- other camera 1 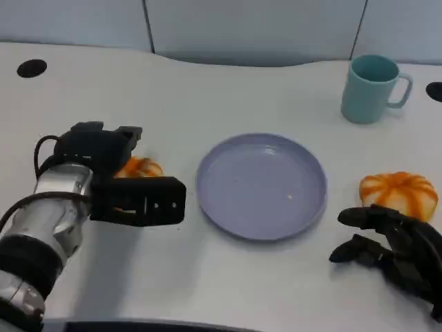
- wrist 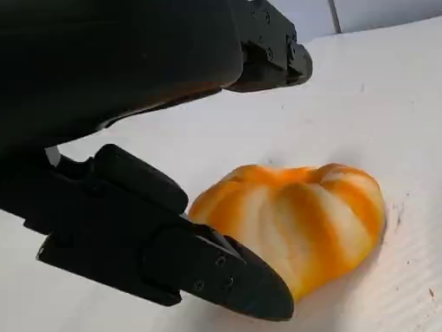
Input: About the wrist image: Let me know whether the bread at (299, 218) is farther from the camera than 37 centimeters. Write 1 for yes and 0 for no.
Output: 0
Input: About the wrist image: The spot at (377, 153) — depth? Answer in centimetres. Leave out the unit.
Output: 23.2
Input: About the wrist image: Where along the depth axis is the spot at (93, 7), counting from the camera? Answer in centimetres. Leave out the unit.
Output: 6.0
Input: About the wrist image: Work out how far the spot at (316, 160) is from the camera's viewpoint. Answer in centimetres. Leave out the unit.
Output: 25.5
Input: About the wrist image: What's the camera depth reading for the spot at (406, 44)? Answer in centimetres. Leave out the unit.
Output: 34.5
